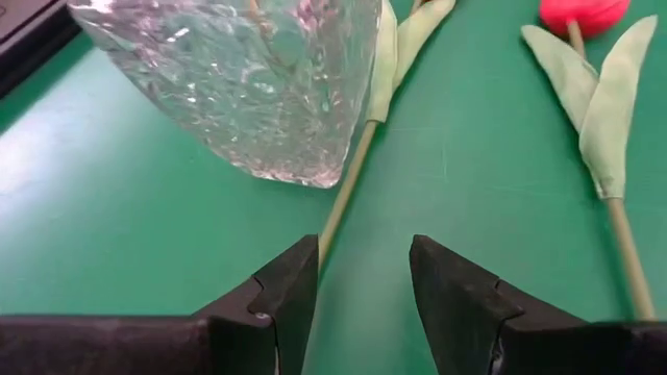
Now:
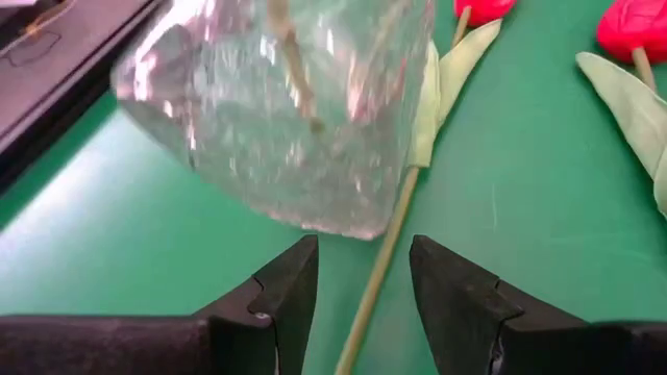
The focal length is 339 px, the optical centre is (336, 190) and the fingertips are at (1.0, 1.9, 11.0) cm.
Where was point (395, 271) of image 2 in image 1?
[353, 216]
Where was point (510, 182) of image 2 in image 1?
[459, 138]
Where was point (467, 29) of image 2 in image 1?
[424, 1]
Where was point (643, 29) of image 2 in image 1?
[577, 4]
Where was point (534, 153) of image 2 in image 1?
[481, 113]
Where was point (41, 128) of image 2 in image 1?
out of view
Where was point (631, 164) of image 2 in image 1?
[562, 122]
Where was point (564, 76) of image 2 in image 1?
[510, 46]
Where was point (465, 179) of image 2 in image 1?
[419, 135]
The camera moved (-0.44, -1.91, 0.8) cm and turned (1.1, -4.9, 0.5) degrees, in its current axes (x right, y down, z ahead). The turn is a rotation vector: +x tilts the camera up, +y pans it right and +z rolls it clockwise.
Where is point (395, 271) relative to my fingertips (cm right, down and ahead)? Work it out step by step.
Same point in image 1: (353, 216)
Lens distortion: small
Corrected for the turn = (353, 216) rotated by (-1.1, 4.9, -0.5) degrees = (383, 223)
Parallax in y = 223 - 271 = -48 px
Pixels from centre = 223 - 190 = 33 px
Depth = (focal length * move down - pixels from centre * move ahead) / parallax = (339 * (-1.91) - 33 * 0.8) / (-48) = (-647.49 - 26.4) / (-48) = -673.89 / (-48) = 14.0 cm
Right of the camera = (x - centre x) * depth / focal length = (395 - 336) * 14.0 / 339 = 2.4 cm
Down from the camera = (y - centre y) * depth / focal length = (271 - 190) * 14.0 / 339 = 3.3 cm
Offset = (right, down, depth) - fingertips = (2.4, 3.3, 14.0) - (1.0, 1.9, 11.0) = (1.4, 1.4, 3.0) cm
Between the fingers? no
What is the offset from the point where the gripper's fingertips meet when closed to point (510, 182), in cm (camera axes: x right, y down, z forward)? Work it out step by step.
Same point in image 1: (459, 138)
Lens distortion: small
Corrected for the turn = (459, 138) rotated by (-1.1, 4.9, -0.5) degrees = (492, 142)
Parallax in y = 142 - 182 = -40 px
Pixels from centre = 142 - 190 = -48 px
Depth = (focal length * move down - pixels from centre * move ahead) / parallax = (339 * (-1.91) - (-48) * 0.8) / (-40) = (-647.49 - (-38.4)) / (-40) = -609.09 / (-40) = 15.2 cm
Right of the camera = (x - centre x) * depth / focal length = (510 - 336) * 15.2 / 339 = 7.8 cm
Down from the camera = (y - centre y) * depth / focal length = (182 - 190) * 15.2 / 339 = -0.4 cm
Offset = (right, down, depth) - fingertips = (7.8, -0.4, 15.2) - (1.0, 1.9, 11.0) = (6.8, -2.3, 4.2) cm
Between the fingers? no
